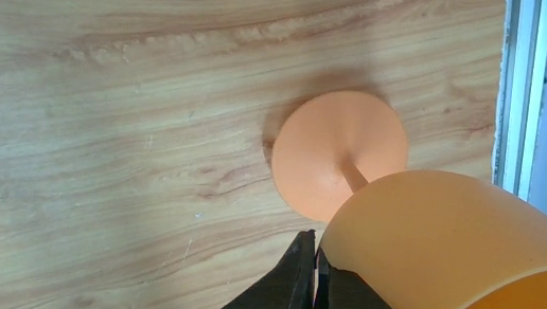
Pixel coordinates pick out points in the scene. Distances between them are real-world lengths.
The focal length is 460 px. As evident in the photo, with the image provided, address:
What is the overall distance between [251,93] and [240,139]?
25 mm

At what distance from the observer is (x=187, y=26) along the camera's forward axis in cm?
21.6

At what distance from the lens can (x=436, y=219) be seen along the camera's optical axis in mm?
106

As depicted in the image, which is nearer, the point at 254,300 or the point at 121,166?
the point at 254,300

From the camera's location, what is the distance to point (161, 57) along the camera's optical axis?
8.68 inches

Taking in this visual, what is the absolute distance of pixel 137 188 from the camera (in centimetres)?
24.7

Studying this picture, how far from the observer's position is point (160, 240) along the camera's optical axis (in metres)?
0.263

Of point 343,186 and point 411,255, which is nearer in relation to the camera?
point 411,255

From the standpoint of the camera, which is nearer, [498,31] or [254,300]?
[254,300]

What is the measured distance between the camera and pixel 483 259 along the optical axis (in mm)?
90

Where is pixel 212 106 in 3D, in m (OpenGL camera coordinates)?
(-0.029, 0.024, -0.234)

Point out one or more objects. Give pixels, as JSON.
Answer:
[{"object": "orange glass", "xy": [471, 258]}]

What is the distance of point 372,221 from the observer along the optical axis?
11.7cm

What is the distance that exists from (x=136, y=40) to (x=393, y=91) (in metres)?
0.131

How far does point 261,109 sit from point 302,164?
1.41 inches

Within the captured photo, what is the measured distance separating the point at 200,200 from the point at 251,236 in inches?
1.54

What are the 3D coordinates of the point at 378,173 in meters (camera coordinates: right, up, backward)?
(0.059, -0.010, -0.247)

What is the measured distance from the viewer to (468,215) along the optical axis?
0.105 meters
